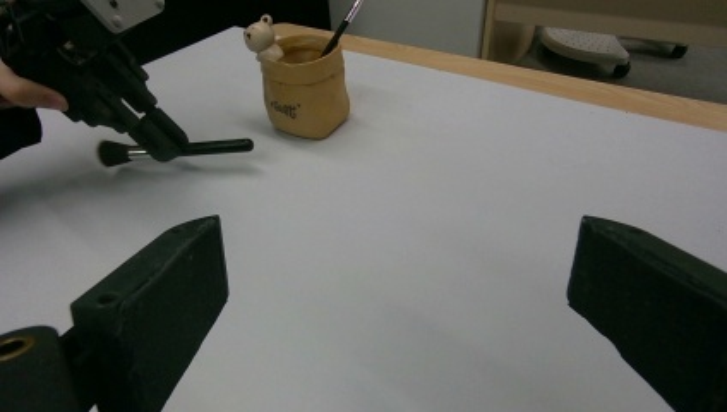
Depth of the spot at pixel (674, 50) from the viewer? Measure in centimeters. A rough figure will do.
Estimated at 167 centimeters.
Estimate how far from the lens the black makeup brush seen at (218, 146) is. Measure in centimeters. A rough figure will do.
Somewhere near 33 centimeters.
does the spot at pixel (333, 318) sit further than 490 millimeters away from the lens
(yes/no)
no
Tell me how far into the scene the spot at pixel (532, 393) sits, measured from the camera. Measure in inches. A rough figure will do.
Roughly 7 inches from the viewpoint.
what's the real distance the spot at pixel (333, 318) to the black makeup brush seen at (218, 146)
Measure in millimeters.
I get 192 millimeters.
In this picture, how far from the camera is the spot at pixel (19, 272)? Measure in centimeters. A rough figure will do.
Somewhere near 27 centimeters.
